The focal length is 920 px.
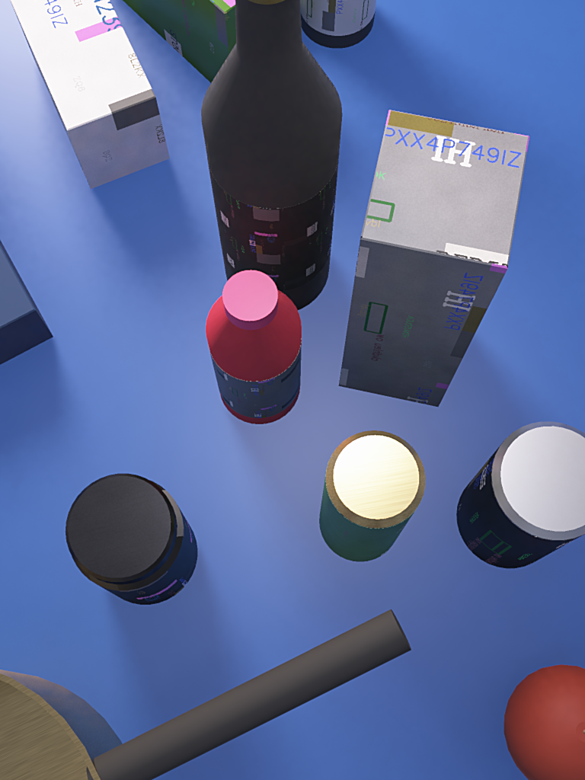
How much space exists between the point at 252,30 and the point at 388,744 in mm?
418

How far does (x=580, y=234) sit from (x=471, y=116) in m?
0.126

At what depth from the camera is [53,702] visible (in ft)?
1.572

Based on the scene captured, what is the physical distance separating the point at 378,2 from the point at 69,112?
0.928ft

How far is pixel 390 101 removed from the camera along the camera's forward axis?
0.714 metres

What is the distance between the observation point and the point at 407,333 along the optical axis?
20.70 inches

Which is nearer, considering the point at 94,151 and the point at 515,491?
the point at 515,491

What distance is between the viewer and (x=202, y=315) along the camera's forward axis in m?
0.657

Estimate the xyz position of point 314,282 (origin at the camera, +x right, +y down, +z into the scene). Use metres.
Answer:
(0.015, -0.074, 0.631)

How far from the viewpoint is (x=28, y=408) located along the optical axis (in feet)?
2.082

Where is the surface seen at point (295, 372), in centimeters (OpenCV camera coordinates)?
(0.2, -1.1, 57.2)

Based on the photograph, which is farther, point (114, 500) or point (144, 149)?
point (144, 149)

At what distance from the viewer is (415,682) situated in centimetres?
57.7

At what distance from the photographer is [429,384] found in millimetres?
596

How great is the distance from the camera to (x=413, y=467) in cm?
48.4

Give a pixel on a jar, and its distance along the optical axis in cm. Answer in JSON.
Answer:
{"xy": [131, 538], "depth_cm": 49.8}

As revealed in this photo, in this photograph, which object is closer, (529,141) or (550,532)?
(550,532)

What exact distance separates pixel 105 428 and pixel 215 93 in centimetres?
25.5
